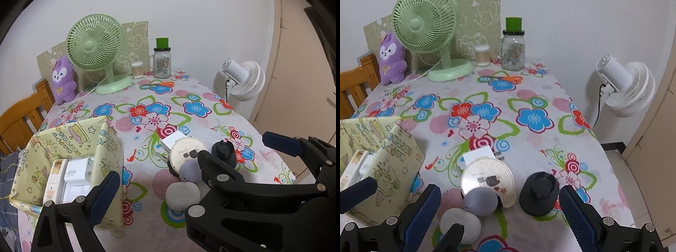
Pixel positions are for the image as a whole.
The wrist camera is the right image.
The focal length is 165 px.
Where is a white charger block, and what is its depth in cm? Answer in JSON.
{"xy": [477, 157], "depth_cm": 23.3}
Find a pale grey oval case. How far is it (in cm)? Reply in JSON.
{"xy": [471, 228], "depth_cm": 18.1}
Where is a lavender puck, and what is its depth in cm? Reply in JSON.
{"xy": [480, 199], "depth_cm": 19.9}
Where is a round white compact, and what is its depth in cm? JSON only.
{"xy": [487, 176], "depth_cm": 22.3}
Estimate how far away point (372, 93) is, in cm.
49.5
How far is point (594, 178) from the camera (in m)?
0.24
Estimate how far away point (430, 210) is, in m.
0.09
